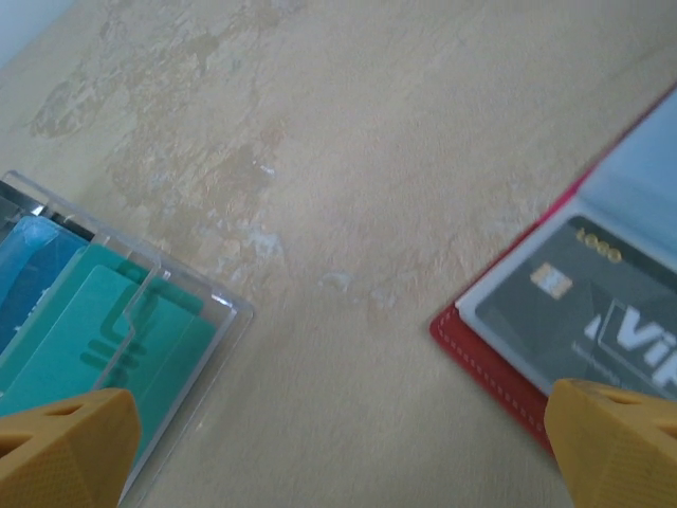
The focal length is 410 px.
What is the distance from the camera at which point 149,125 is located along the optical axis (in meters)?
0.277

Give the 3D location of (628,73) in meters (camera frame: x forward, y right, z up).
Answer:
(0.168, 0.122, 0.073)

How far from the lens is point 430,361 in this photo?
151 mm

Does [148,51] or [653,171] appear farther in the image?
[148,51]

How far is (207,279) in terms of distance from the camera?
20.1 cm

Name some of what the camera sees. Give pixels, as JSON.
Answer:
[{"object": "clear case", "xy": [201, 318]}]

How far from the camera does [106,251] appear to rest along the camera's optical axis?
6.38 inches

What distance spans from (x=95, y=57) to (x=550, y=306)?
0.393 m

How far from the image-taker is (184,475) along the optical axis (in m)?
0.166

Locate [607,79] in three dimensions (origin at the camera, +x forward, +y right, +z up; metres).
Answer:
(0.171, 0.115, 0.072)

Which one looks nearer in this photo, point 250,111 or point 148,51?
point 250,111

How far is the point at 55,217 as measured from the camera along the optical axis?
0.177m

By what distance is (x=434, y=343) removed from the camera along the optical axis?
15.3cm

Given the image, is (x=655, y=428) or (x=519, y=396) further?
(x=519, y=396)

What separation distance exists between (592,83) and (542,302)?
103 millimetres

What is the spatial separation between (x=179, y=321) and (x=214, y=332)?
1.6 cm

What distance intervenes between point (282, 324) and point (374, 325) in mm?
41

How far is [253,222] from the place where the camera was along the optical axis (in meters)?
0.208
